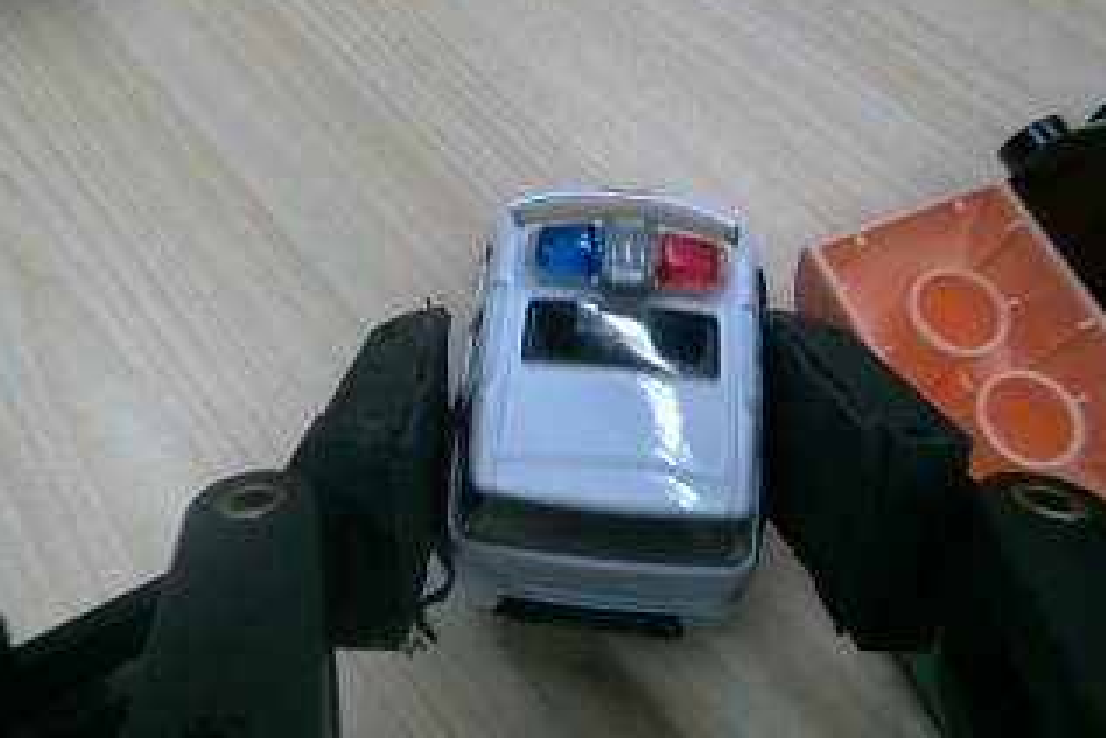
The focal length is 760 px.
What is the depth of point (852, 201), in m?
0.136
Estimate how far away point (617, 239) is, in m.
0.086
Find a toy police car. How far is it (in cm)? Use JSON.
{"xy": [603, 505], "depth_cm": 7.6}
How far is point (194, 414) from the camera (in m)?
0.122
